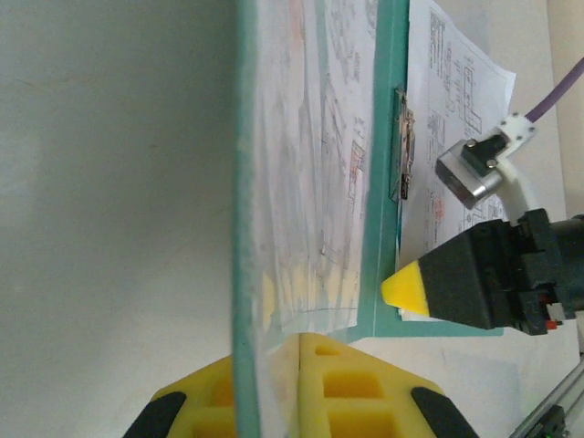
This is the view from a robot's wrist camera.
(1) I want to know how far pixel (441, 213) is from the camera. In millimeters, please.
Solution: 321 mm
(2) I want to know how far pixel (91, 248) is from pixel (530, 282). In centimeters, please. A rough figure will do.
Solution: 22 cm
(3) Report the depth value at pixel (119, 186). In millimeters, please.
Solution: 155 mm
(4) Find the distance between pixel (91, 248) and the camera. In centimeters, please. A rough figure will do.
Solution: 15 cm
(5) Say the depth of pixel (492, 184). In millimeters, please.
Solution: 234 mm
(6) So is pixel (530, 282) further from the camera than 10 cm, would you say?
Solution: Yep
